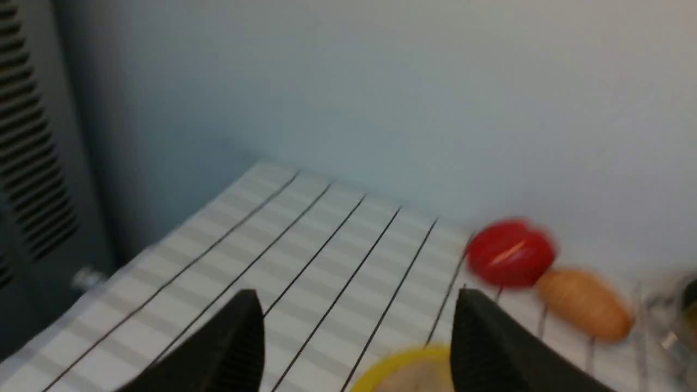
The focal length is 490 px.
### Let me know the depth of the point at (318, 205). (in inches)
21 inches

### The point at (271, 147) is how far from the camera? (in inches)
24 inches

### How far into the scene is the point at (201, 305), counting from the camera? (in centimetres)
41 centimetres

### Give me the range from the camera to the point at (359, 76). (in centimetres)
51 centimetres

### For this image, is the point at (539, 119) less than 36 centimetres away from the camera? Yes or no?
no

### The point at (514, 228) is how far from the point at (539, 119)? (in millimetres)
105 millimetres

